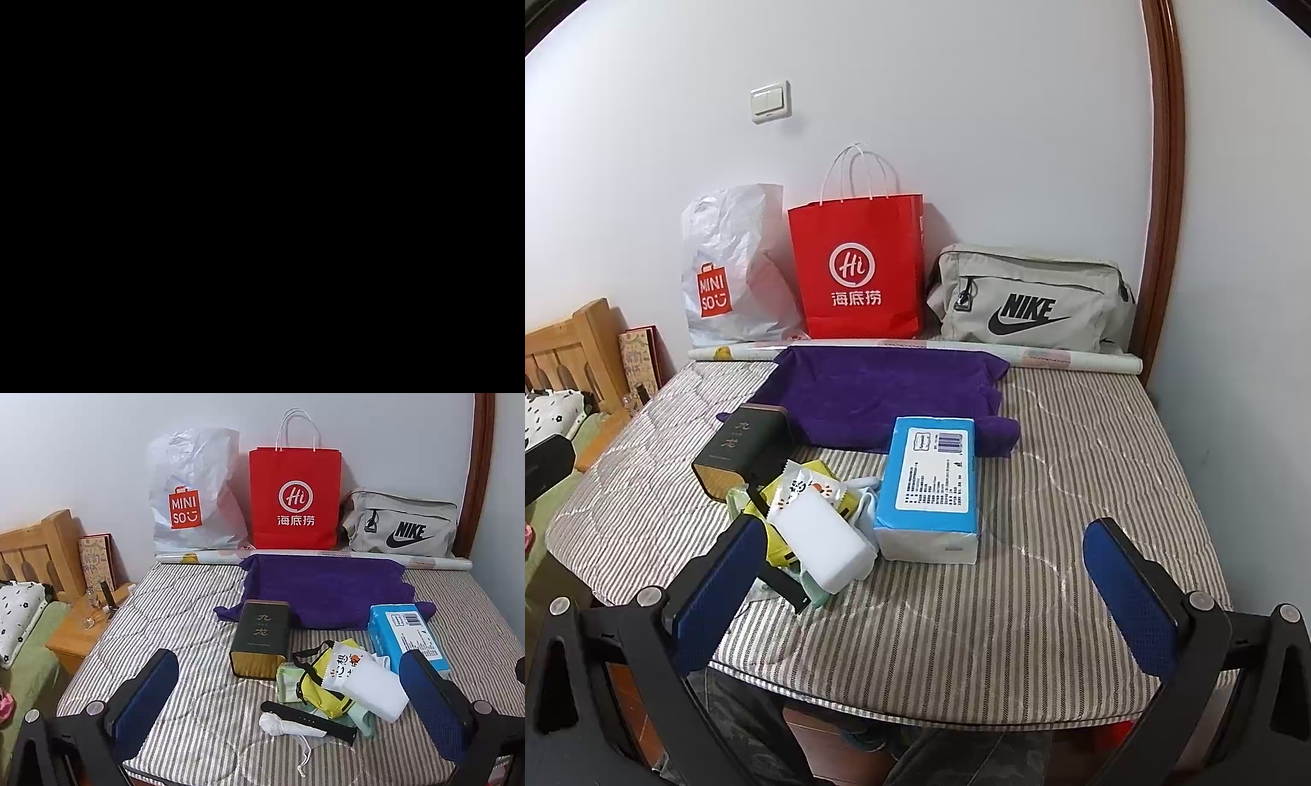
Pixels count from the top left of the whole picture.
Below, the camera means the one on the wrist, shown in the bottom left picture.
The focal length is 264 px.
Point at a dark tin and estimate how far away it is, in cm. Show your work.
Pixel: (259, 634)
Opposite edges: (232, 638), (290, 641)
Apparent size = √((290 - 232)² + (641 - 638)²) = 58 px
Actual size ≈ 8.1 cm
Distance from the camera = focal length × actual size / apparent size = 264 × 8.1 / 58 = 36.9 cm
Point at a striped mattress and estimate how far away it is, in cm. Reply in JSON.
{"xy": [191, 621], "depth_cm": 48.0}
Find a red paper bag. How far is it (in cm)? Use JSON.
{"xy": [294, 497], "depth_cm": 64.4}
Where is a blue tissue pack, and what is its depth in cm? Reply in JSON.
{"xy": [405, 634], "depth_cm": 37.4}
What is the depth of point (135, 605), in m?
0.51
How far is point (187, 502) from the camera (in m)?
0.58
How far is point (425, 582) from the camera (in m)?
0.61
